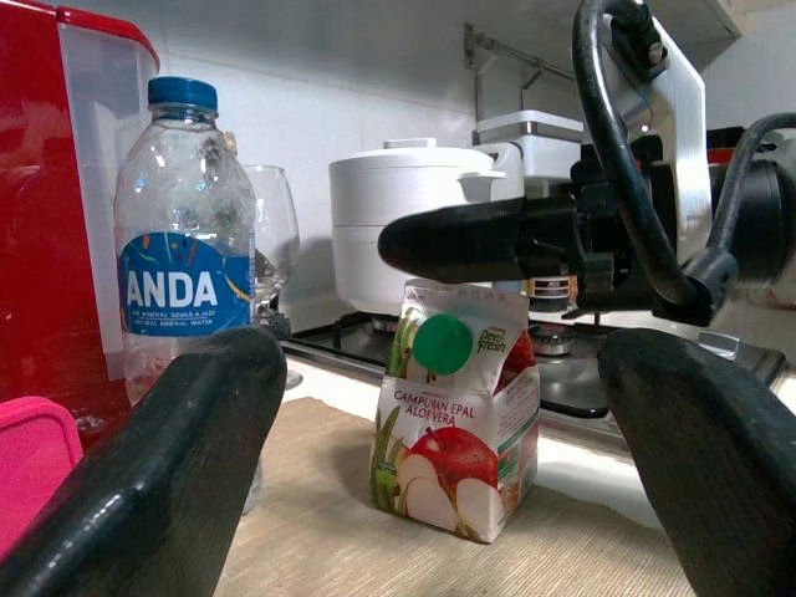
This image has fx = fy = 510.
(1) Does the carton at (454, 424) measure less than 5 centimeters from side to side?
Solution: no
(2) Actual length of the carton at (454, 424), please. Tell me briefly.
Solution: It measures roughly 11.1 centimeters.
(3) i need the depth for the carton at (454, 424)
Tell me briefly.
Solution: The carton at (454, 424) sits about 22.2 centimeters away.
